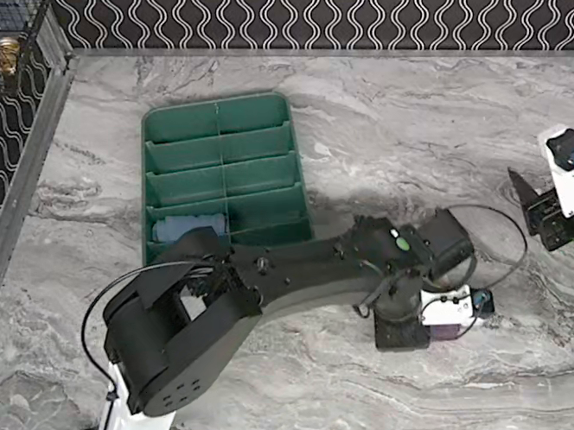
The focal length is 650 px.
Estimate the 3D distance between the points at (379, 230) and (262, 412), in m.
0.34
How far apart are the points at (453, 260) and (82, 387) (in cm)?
51.8
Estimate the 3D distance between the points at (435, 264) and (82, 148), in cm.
66.8
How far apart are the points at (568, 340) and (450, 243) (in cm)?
30.3
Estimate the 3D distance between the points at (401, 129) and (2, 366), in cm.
69.5
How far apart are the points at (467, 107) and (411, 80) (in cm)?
11.4
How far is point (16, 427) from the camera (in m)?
0.82
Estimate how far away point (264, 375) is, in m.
0.86
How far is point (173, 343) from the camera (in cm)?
49.5
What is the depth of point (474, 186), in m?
1.05
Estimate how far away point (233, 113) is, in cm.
104.5
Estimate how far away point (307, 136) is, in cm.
110.4
